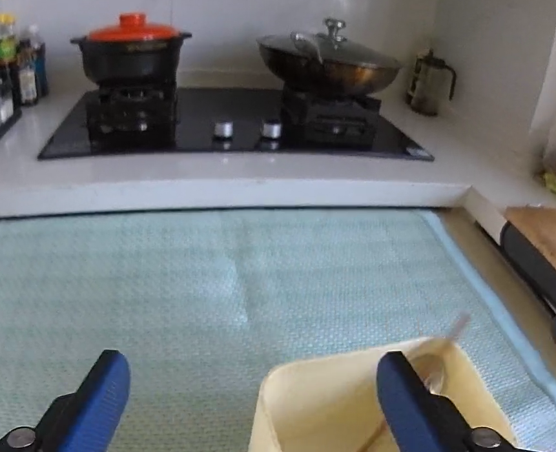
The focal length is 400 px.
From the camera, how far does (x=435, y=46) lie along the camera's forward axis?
108.5 centimetres

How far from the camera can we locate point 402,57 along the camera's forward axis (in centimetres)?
112.7

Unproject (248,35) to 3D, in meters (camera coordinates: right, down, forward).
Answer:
(-0.073, -0.529, 1.013)

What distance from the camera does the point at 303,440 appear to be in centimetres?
30.6

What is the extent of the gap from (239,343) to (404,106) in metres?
0.958

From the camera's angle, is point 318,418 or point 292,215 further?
point 292,215

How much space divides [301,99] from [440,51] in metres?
0.564

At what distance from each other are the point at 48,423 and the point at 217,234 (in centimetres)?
49.8

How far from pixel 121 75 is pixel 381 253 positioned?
0.576 m

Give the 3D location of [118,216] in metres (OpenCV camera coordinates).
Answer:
(-0.240, -0.016, 0.570)

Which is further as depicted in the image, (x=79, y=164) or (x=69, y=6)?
(x=69, y=6)

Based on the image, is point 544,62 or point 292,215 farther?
point 544,62

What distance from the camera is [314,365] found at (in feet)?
0.850

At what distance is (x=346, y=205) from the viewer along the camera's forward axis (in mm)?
672

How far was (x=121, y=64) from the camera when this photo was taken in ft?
2.223

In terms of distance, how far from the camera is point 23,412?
0.294m

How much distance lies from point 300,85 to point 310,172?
259 millimetres

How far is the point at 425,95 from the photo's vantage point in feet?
3.574

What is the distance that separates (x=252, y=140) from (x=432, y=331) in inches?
17.82

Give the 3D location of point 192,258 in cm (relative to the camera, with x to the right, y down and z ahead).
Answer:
(-11.3, 4.3, 52.1)

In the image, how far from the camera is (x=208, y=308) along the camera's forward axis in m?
0.453

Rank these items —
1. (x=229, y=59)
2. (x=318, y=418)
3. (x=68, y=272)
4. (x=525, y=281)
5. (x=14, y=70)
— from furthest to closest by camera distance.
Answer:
(x=229, y=59), (x=14, y=70), (x=525, y=281), (x=68, y=272), (x=318, y=418)

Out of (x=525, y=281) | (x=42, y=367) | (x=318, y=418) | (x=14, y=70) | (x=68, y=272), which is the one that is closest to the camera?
(x=318, y=418)
